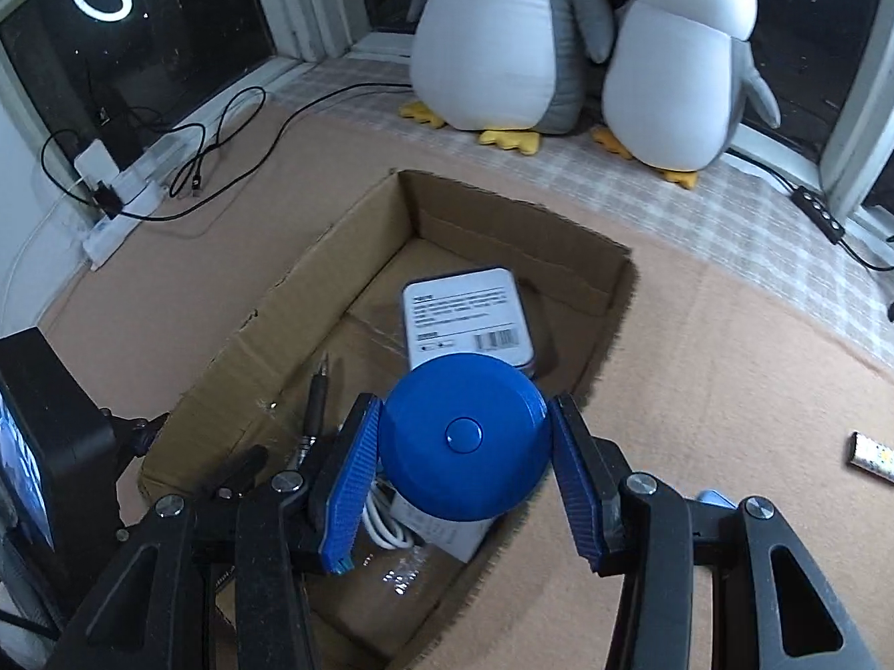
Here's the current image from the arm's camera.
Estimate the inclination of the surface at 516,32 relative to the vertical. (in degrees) ~15°
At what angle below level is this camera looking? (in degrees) ~61°
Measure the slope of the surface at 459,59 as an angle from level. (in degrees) ~71°
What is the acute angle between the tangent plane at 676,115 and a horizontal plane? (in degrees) ~83°
